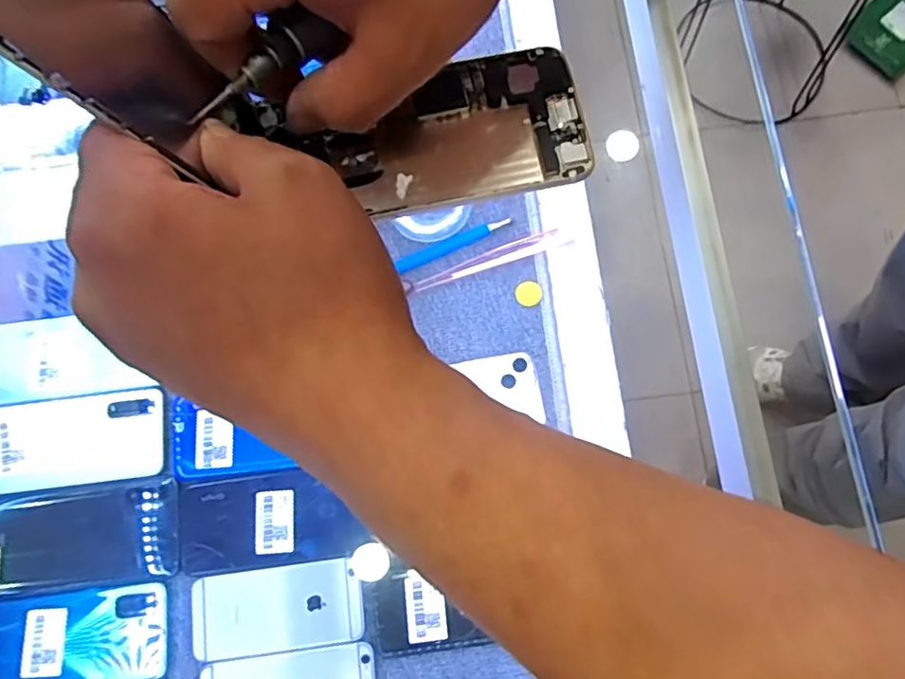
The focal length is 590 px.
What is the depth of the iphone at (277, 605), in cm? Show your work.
Edge pixels: (192, 621), (362, 598)
True size across the view ~ 13.8 cm
Size in the image = sqrt((362 - 192)**2 + (621 - 598)**2) = 172 px
Depth = focal length * true size / size in the image = 590 * 13.8 / 172 = 47.3 cm
